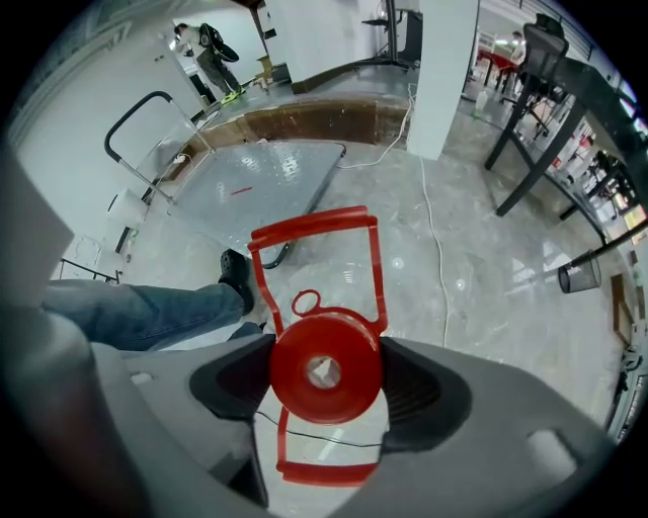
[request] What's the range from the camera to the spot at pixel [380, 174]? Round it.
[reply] 74 centimeters
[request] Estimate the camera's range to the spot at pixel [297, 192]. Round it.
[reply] 54 centimeters
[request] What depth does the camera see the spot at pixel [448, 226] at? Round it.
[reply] 58 centimeters
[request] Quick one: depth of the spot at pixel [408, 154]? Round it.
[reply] 77 centimeters
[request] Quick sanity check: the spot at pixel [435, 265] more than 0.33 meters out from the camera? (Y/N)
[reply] Y
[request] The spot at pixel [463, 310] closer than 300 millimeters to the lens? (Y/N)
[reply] N
